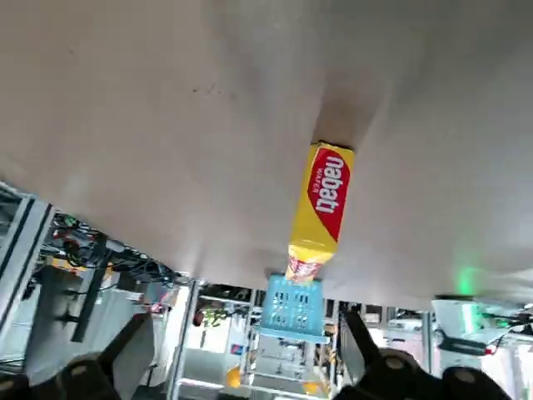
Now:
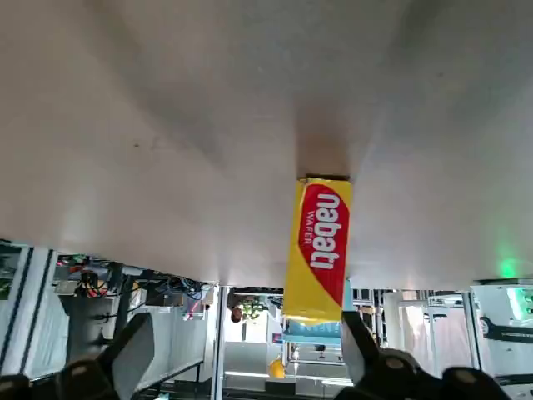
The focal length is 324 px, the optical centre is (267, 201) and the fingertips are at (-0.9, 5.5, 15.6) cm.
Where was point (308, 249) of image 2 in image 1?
[315, 196]
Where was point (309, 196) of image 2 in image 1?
[320, 156]
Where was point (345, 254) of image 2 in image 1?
[343, 204]
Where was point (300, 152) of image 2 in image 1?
[321, 115]
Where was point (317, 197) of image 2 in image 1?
[326, 158]
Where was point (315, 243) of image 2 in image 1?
[321, 193]
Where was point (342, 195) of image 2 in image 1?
[346, 160]
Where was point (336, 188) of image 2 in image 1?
[342, 154]
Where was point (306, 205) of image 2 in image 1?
[317, 163]
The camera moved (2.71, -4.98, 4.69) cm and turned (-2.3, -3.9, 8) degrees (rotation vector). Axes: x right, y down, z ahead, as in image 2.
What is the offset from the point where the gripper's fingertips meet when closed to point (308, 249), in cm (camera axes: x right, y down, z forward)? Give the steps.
In image 1: (315, 196)
Lens distortion: small
Without the rotation = (315, 196) rotated by (2.3, 3.9, -8) degrees = (336, 175)
Parallax in y = 175 − 249 = -74 px
Pixels from centre = 175 − 201 = -26 px
Depth = (focal length × move down − pixels from centre × move ahead) ÷ parallax = (324 × (-4.98) − (-26) × 4.69) ÷ (-74) = (-1613.52 − (-121.94)) ÷ (-74) = -1491.58 ÷ (-74) = 20.2 cm
Right of the camera = (x − centre x) × depth ÷ focal length = (308 − 267) × 20.2 ÷ 324 = 2.6 cm
Down from the camera = (y − centre y) × depth ÷ focal length = (249 − 201) × 20.2 ÷ 324 = 3.0 cm
From the fingertips = (right, down, depth) − fingertips = (2.6, 3.0, 20.2) − (-0.9, 5.5, 15.6) = (3.5, -2.5, 4.6) cm
Between the fingers? no
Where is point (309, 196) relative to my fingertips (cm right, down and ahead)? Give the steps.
In image 1: (320, 156)
Lens distortion: small
Without the rotation = (320, 156) rotated by (2.3, 3.9, -8) degrees = (335, 133)
Parallax in y = 133 − 196 = -63 px
Pixels from centre = 133 − 201 = -68 px
Depth = (focal length × move down − pixels from centre × move ahead) ÷ parallax = (324 × (-4.98) − (-68) × 4.69) ÷ (-63) = (-1613.52 − (-318.92)) ÷ (-63) = -1294.6 ÷ (-63) = 20.5 cm
Right of the camera = (x − centre x) × depth ÷ focal length = (309 − 267) × 20.5 ÷ 324 = 2.7 cm
Down from the camera = (y − centre y) × depth ÷ focal length = (196 − 201) × 20.5 ÷ 324 = -0.3 cm
From the fingertips = (right, down, depth) − fingertips = (2.7, -0.3, 20.5) − (-0.9, 5.5, 15.6) = (3.6, -5.8, 4.9) cm
Between the fingers? no
